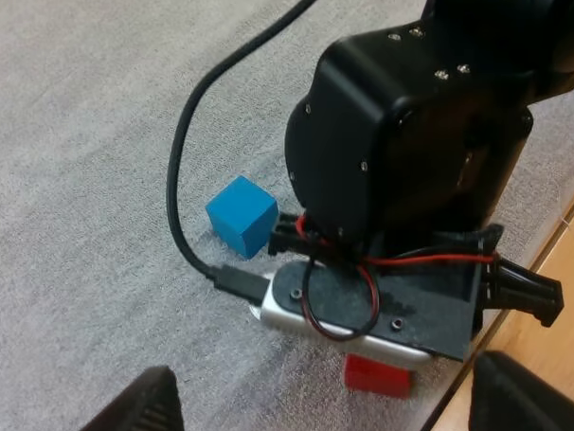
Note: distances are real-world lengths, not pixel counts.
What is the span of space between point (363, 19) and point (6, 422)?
0.473 m

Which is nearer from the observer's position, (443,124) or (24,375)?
(443,124)

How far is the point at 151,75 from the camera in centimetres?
57.3

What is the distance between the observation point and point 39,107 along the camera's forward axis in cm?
56.4

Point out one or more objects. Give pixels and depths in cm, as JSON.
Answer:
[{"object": "red cube", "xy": [378, 375], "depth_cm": 34.7}, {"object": "blue cube", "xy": [242, 215], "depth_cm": 42.1}]

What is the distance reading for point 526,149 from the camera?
47.9cm

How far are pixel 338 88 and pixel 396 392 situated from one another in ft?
0.781

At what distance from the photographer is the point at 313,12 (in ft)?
1.972

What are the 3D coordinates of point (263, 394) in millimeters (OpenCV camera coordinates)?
(-16, 122, 391)

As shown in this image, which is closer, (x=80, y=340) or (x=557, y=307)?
(x=557, y=307)

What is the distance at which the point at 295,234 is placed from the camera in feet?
0.859

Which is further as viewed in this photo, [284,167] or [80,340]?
[284,167]

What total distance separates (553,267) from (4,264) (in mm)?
423

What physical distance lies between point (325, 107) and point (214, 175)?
0.304m

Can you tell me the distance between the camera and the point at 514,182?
46.2 centimetres

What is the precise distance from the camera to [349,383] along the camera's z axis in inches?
14.61

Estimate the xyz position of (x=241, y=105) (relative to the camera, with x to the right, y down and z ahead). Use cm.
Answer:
(-4.3, -10.2, 54.0)

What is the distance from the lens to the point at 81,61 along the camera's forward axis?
59.5cm
